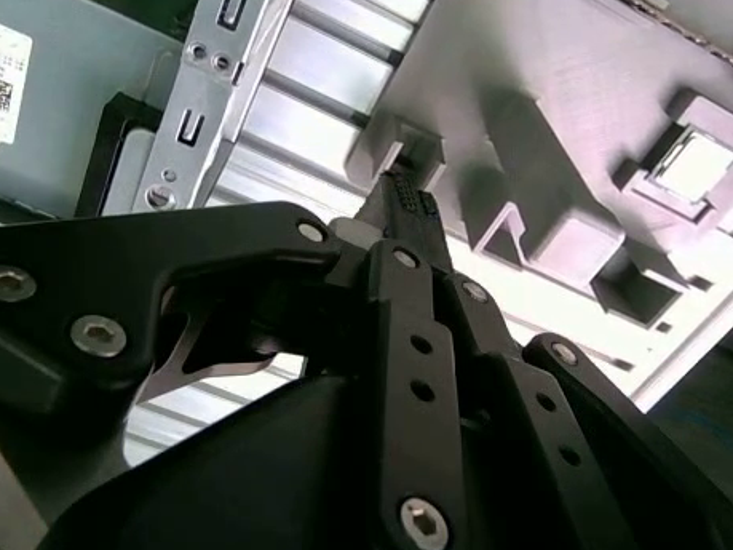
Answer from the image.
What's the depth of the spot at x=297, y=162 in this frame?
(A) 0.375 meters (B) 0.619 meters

A

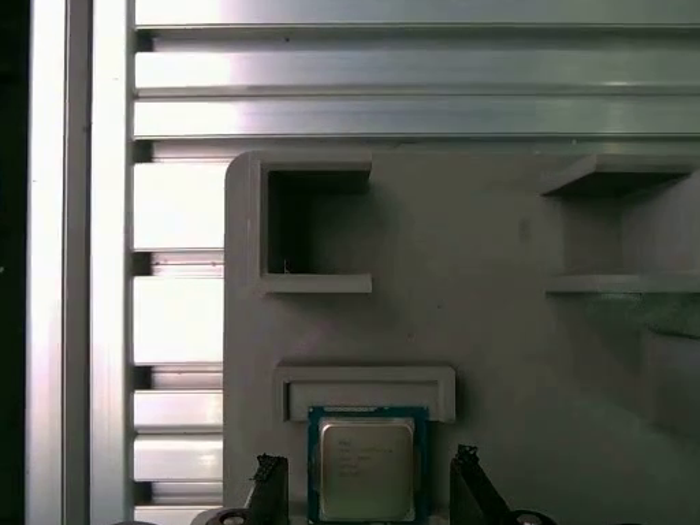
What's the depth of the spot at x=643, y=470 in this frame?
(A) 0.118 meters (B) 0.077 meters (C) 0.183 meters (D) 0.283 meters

C

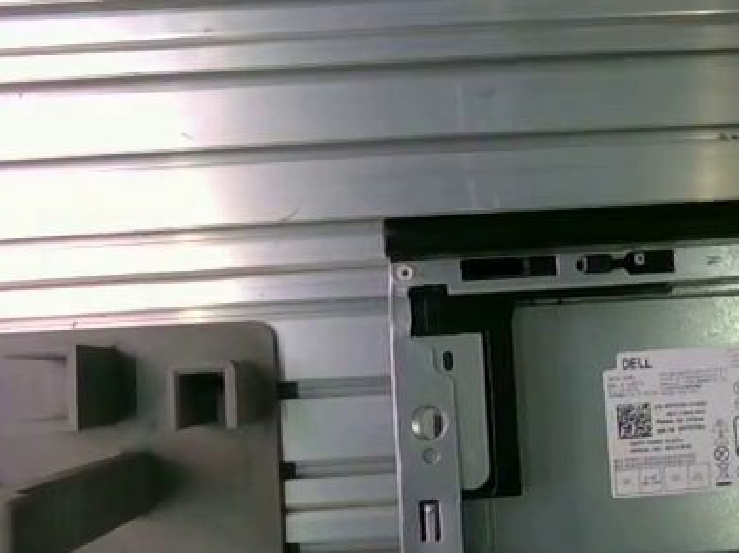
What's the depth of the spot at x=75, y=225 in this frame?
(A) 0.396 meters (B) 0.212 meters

A

